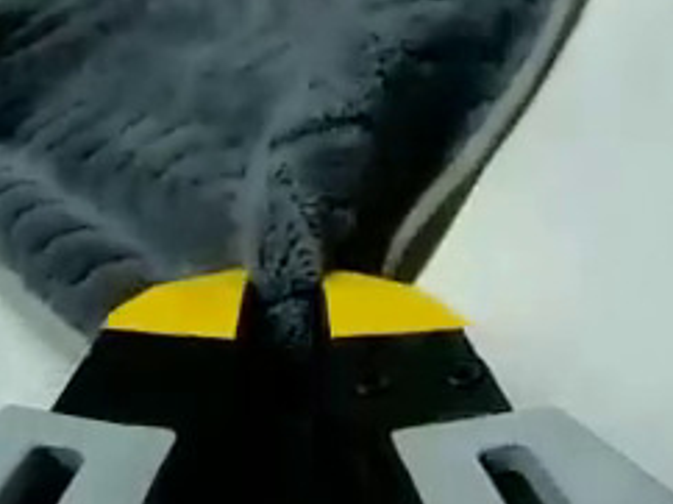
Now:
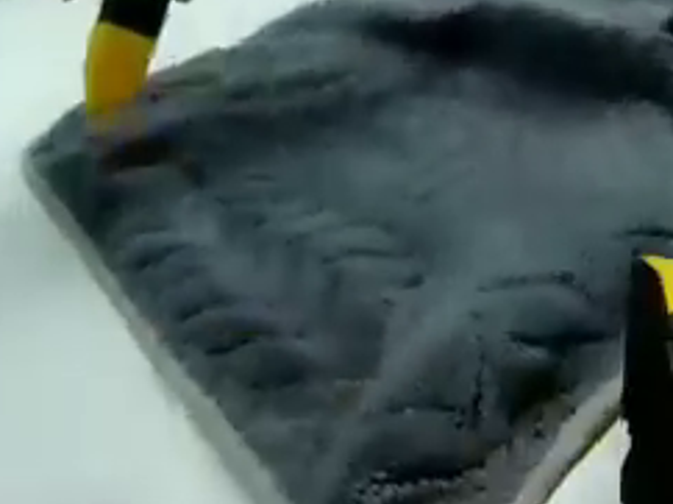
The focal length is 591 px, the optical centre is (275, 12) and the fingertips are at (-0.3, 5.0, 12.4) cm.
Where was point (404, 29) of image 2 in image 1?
out of view
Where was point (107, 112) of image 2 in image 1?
out of view
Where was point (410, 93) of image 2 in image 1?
out of view
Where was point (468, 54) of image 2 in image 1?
out of view
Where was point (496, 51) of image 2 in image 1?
out of view
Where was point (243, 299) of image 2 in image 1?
[91, 224]
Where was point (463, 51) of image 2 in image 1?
out of view
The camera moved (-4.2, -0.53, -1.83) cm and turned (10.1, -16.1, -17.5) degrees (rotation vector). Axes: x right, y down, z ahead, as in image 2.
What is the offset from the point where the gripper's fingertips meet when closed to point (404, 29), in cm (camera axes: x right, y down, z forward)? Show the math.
Same point in image 1: out of view, so can't triangulate
Depth ≈ 36.1 cm
Right of the camera = (x − centre x) × depth ÷ focal length = (404 − 275) × 36.1 ÷ 591 = 7.9 cm
Down from the camera = (y − centre y) × depth ÷ focal length = (29 − 12) × 36.1 ÷ 591 = 1.0 cm
Offset = (right, down, depth) − fingertips = (7.9, 1.0, 36.1) − (-0.3, 5.0, 12.4) = (8.2, -4.0, 23.7) cm
Is that point where the fingertips would close? no
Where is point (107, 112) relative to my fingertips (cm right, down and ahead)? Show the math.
Same point in image 1: out of view, so can't triangulate
Depth ≈ 33.5 cm
Right of the camera ≈ -9.9 cm
Down from the camera ≈ 5.9 cm
Offset = (right, down, depth) − fingertips = (-9.9, 5.9, 33.5) − (-0.3, 5.0, 12.4) = (-9.6, 0.9, 21.1) cm
Is that point where the fingertips would close? no
